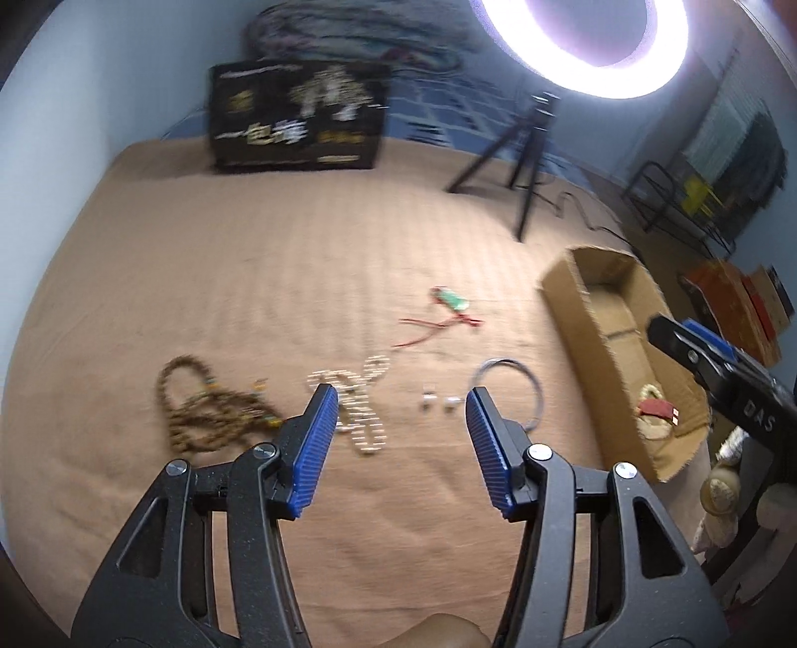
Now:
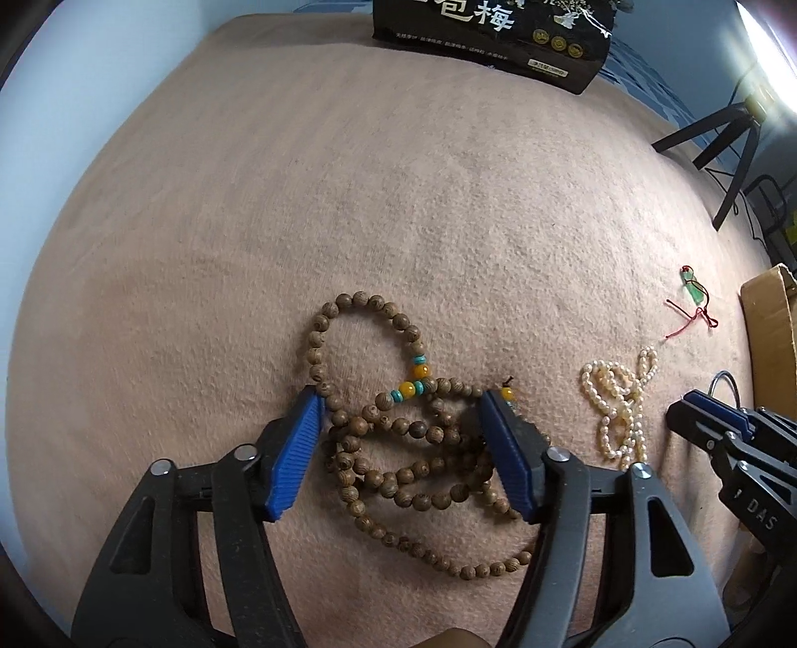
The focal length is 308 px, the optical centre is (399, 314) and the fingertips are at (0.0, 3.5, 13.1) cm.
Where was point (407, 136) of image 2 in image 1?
[217, 256]
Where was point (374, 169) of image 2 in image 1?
[195, 283]
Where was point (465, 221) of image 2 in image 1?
[240, 304]
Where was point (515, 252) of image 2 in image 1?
[267, 317]
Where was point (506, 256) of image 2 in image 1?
[261, 320]
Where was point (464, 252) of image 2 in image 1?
[238, 322]
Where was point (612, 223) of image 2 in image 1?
[354, 276]
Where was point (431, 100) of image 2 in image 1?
[237, 223]
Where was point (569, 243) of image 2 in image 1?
[307, 301]
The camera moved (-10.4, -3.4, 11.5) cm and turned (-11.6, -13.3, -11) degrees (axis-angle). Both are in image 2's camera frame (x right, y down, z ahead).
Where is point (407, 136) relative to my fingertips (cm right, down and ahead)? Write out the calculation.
Same point in image 1: (217, 256)
Lens distortion: too large to triangulate
Estimated depth ≈ 16.3 cm
Right of the camera ≈ 0.5 cm
Down from the camera ≈ -10.7 cm
From the fingertips = (right, down, depth) - fingertips = (0.5, -10.7, 16.3) - (0.0, 3.5, 13.1) = (0.5, -14.2, 3.2) cm
Is that point where the fingertips would close? no
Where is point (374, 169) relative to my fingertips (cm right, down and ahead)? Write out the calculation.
Same point in image 1: (195, 283)
Lens distortion: too large to triangulate
Estimated depth ≈ 15.1 cm
Right of the camera ≈ -1.3 cm
Down from the camera ≈ -7.8 cm
From the fingertips = (right, down, depth) - fingertips = (-1.3, -7.8, 15.1) - (0.0, 3.5, 13.1) = (-1.3, -11.3, 2.0) cm
Is that point where the fingertips would close? no
